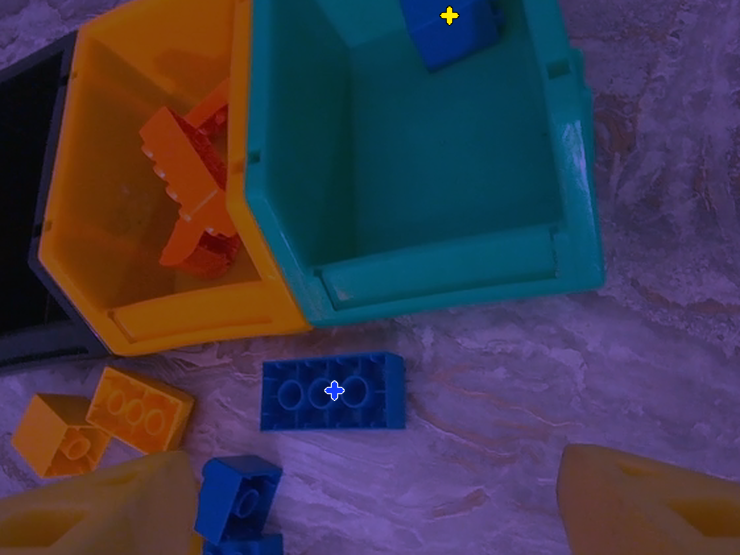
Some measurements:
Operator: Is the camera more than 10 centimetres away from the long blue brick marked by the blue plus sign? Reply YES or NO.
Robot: YES
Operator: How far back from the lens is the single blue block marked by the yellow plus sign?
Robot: 23.6 centimetres
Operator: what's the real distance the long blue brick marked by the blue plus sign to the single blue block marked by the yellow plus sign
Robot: 17.8 centimetres
